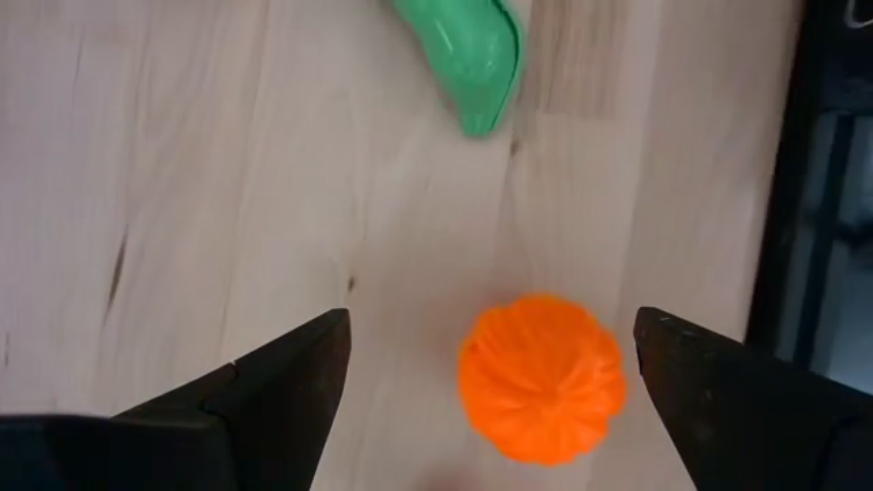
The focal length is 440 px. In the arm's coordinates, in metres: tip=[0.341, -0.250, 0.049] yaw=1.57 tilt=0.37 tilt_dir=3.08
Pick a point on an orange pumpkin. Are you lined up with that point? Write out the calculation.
Orange pumpkin: at (543, 386)
Where the gripper would land: (470, 313)
Offset right in the image ≈ 0.016 m
Offset up in the image ≈ -0.016 m
Image right, in the arm's axes = (cos(yaw), sin(yaw)) = (cos(1.57), sin(1.57)) = (0.001, 1.000)
Image up, in the arm's axes = (-sin(yaw), cos(yaw)) = (-1.000, 0.001)
Move = offset right × image right + offset up × image up = 0.016 × (0.001, 1.000) + (-0.016) × (-1.000, 0.001) = (0.016, 0.016) m
Target = tip + move = (0.341, -0.250) + (0.016, 0.016) = (0.357, -0.234) m
Length of the move = √(0.016² + 0.016²) = 0.023 m
Lined up (within 0.02 m)? 0.023 ≥ 0.02, so no
